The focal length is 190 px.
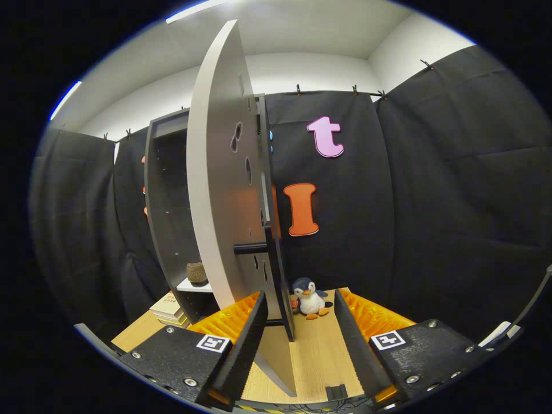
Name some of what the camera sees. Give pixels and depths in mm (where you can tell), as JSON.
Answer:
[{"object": "shoe cabinet", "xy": [160, 190], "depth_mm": 525}, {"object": "black handle", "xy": [250, 248]}, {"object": "wooden floor", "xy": [322, 351], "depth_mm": 431}, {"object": "white shelf", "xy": [189, 287], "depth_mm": 480}, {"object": "penguin plush toy", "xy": [309, 299], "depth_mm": 693}]

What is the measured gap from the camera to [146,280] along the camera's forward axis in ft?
3.20

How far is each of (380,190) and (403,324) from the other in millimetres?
992

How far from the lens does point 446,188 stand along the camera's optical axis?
57.6cm

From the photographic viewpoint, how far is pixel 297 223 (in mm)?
1023

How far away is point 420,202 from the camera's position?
0.73 meters

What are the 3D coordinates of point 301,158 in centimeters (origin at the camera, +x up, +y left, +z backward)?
(30.6, -13.5, -99.3)

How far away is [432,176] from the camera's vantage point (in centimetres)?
64.3

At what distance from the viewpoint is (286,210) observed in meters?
1.03

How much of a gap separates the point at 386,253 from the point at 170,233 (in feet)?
3.48

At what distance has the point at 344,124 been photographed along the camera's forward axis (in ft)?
3.08

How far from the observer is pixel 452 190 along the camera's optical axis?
0.55 meters

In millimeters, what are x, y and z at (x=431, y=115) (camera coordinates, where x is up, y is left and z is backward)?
(510, -699, -547)

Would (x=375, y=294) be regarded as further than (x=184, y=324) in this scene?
Yes

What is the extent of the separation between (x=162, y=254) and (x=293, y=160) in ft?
2.67

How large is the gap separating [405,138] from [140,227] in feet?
5.33

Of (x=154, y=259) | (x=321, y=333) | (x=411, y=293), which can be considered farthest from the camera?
(x=154, y=259)

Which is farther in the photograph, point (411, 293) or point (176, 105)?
point (176, 105)
